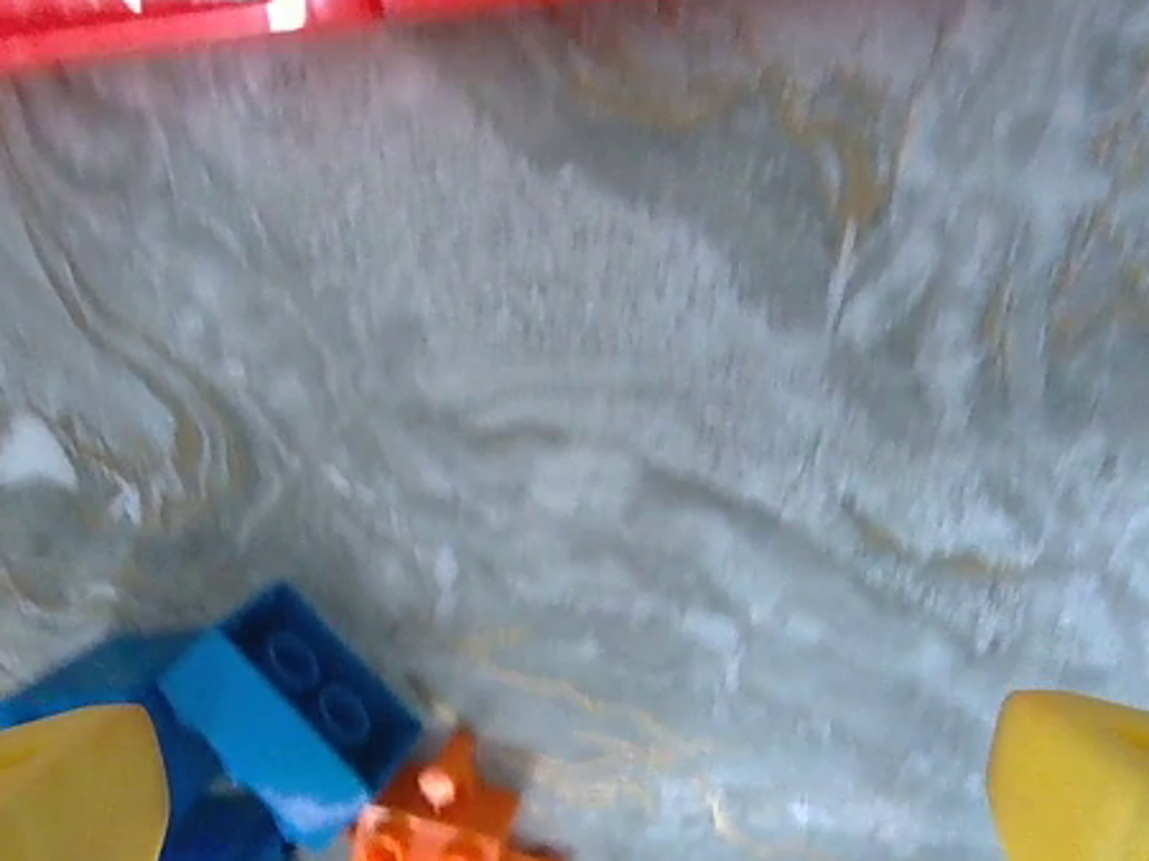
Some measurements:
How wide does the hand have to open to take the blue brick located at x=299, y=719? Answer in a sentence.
The blue brick located at x=299, y=719 is roughly 1.8 inches across.
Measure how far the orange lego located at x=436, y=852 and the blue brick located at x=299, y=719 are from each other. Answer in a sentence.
From the orange lego located at x=436, y=852 to the blue brick located at x=299, y=719 it is 1.7 inches.
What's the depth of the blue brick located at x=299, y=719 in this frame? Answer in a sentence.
Relative to the camera, the blue brick located at x=299, y=719 sits at a depth of 7.8 inches.
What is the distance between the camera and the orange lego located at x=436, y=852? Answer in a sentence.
Seen from the camera, the orange lego located at x=436, y=852 lies at a depth of 8.2 inches.
